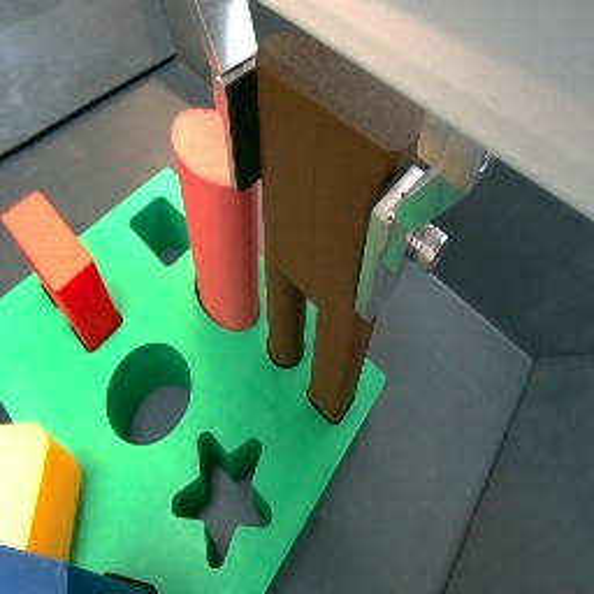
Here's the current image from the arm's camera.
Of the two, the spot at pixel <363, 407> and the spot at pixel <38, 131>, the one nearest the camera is the spot at pixel <363, 407>.
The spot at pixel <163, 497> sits 0.203m from the camera.
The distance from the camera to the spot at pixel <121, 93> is 0.440m.
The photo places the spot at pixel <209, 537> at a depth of 0.218m.
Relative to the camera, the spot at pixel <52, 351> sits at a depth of 0.237m.
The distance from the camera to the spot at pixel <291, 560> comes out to 0.239m.
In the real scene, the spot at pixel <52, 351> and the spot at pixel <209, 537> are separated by 0.138m, point to point.
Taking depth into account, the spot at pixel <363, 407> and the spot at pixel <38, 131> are 0.407m apart.
